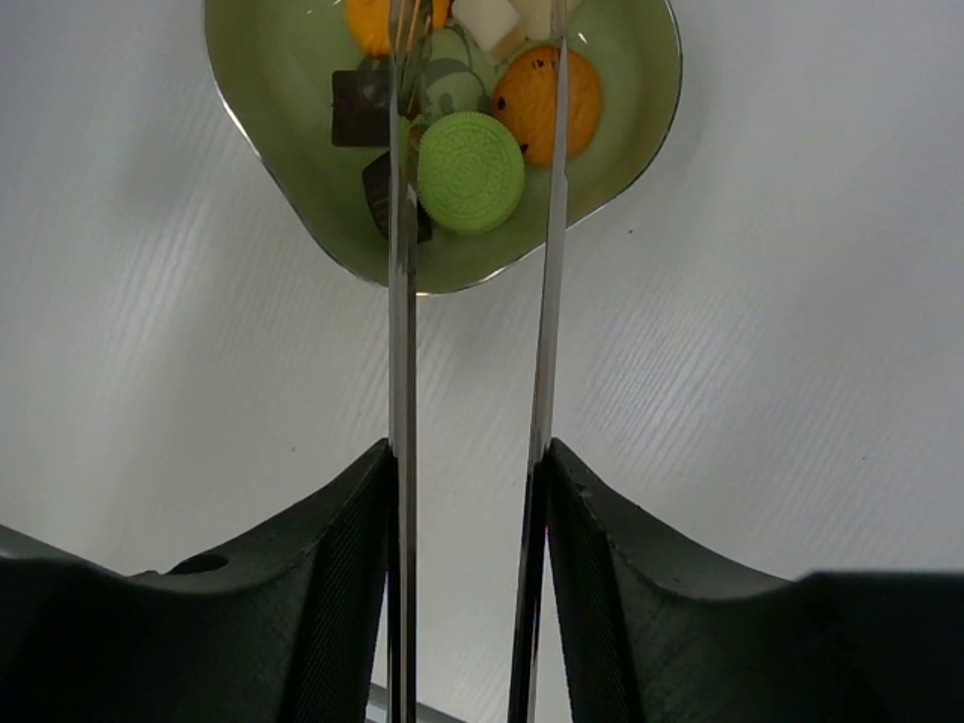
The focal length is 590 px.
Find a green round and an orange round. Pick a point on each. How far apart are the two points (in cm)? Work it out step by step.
Green round: pixel (470, 157), depth ≈ 21.8 cm
Orange round: pixel (523, 101), depth ≈ 21.7 cm
Difference across the image ≈ 2.8 cm
Depth difference = 21.8 - 21.7 = 0.1 cm
Total distance = √(difference across the image² + depth difference²) = √(2.8² + 0.1²) = 2.8 cm
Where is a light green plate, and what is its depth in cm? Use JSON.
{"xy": [276, 53], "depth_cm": 21.4}
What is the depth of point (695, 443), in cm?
25.9
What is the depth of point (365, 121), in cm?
21.5
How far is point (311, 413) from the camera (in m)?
0.261
